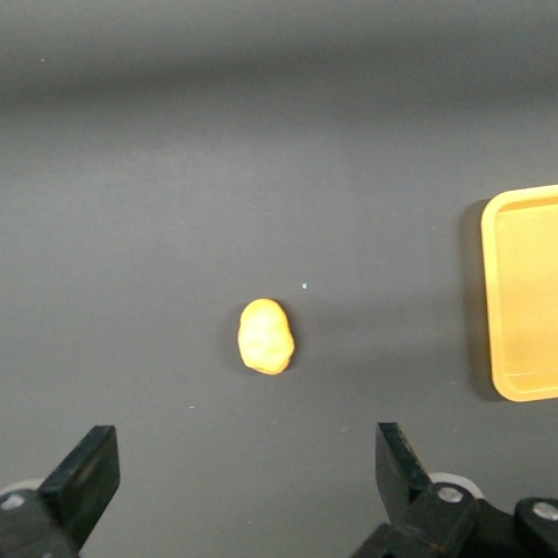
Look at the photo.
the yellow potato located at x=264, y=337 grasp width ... 6.5 centimetres.
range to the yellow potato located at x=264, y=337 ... 53.7 centimetres.
